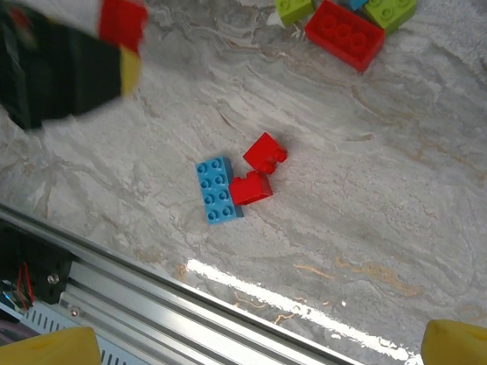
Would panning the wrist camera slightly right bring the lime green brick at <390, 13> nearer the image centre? yes
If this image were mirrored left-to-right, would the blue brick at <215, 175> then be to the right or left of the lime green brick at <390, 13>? right
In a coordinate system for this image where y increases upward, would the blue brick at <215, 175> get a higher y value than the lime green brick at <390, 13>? no
